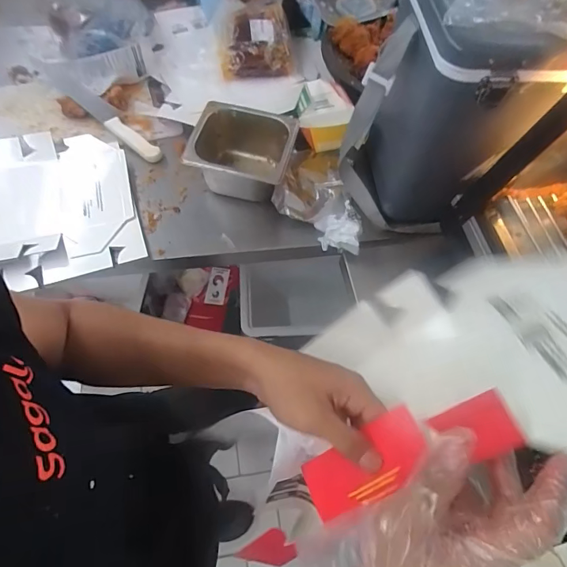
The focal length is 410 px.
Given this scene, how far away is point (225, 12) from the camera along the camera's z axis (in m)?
0.93

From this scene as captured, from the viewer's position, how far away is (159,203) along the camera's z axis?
75.0 centimetres

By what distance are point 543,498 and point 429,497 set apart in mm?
61

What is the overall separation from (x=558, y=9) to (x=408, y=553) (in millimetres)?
542

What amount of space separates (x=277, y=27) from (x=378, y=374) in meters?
0.84

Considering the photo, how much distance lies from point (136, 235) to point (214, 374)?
41.7 cm

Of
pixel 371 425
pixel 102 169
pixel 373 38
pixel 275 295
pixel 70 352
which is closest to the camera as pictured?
pixel 371 425

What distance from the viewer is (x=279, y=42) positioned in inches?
35.53

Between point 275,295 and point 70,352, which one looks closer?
point 70,352

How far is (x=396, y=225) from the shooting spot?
0.78 meters

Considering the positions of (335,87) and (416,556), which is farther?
(335,87)

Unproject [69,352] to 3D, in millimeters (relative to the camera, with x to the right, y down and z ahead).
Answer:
(-201, 65, 382)

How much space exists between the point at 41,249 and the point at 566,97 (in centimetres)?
74.9

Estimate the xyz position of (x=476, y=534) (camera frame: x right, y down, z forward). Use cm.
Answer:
(11.4, 14.8, 24.0)

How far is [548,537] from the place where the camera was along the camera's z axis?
22.4cm

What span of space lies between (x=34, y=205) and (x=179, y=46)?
487 mm

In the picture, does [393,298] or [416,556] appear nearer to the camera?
[416,556]

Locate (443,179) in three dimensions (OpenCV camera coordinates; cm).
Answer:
(26.8, -17.4, 68.3)

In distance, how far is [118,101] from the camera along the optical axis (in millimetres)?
821

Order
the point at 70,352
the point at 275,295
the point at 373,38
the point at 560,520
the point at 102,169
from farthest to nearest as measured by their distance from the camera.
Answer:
1. the point at 275,295
2. the point at 373,38
3. the point at 102,169
4. the point at 70,352
5. the point at 560,520

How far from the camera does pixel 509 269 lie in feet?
1.37

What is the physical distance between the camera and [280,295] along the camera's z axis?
1338mm

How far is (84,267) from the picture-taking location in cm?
67.0
